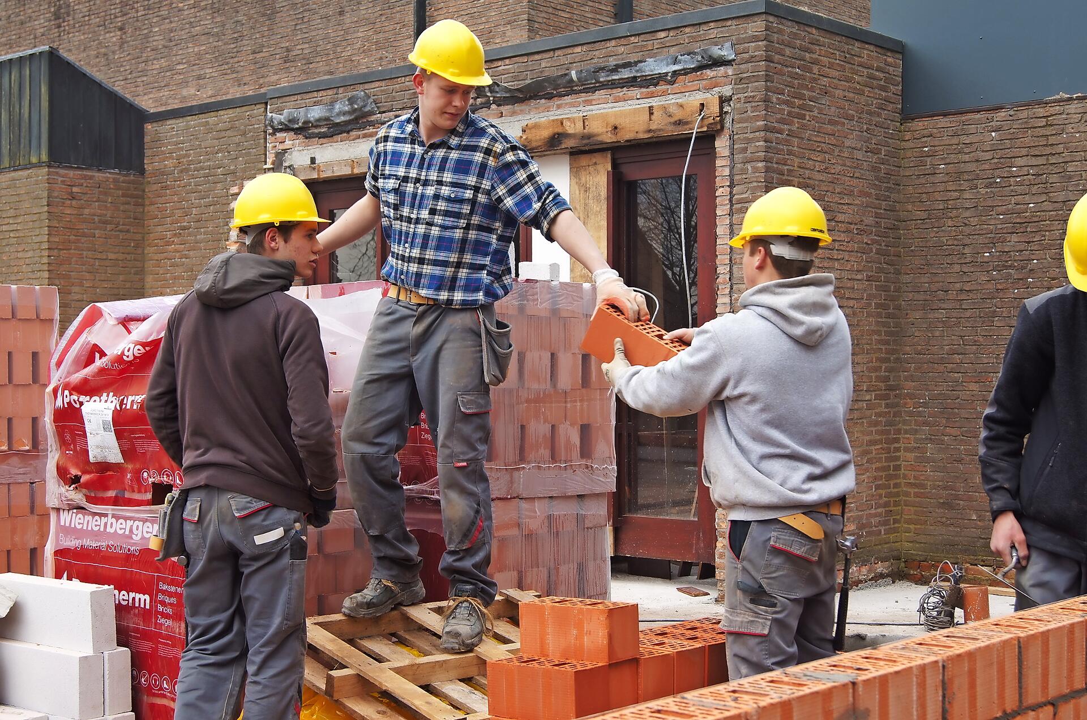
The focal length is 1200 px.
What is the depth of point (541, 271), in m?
5.973
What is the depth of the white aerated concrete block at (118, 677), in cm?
485.2
